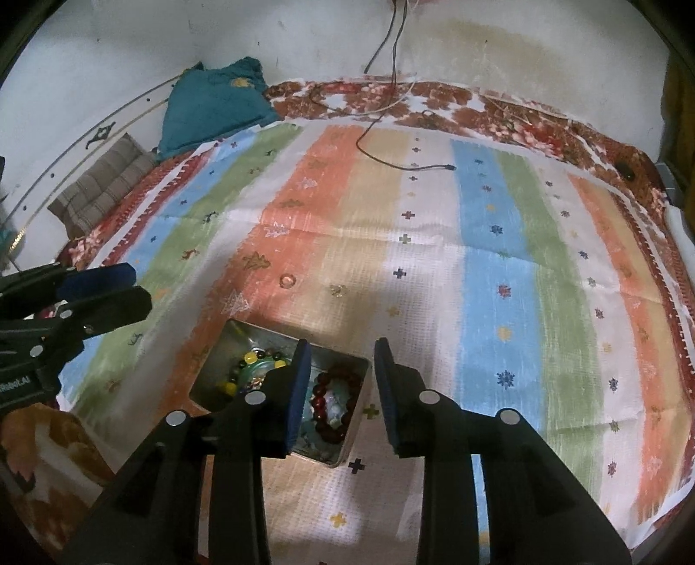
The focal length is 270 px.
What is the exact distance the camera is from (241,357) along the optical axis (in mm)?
262

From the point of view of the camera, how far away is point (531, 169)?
484mm

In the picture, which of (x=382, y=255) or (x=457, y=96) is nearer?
(x=382, y=255)

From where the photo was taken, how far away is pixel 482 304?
293 millimetres

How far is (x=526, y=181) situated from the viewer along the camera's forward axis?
452 millimetres

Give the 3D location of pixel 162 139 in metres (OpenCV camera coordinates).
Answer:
(-0.617, -0.485, 0.637)

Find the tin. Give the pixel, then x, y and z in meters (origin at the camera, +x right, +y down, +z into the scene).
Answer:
[207,377], at (-0.128, 0.085, 0.211)

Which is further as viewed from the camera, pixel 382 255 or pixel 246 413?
pixel 382 255

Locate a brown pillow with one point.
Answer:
(104, 186)

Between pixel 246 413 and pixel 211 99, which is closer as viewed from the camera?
pixel 246 413

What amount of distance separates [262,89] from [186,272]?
2.873 ft

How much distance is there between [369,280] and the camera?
1.081 feet

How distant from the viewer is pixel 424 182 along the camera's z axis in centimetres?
44.4

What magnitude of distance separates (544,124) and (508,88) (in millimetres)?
192

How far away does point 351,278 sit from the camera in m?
0.333

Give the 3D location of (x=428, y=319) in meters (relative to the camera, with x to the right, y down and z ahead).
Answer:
(0.092, 0.039, 0.290)

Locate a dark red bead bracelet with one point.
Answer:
(335, 404)

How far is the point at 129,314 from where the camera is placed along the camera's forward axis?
9.9 centimetres

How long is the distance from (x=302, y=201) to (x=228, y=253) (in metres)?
0.152

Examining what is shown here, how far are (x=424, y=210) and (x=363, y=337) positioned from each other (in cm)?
23.1
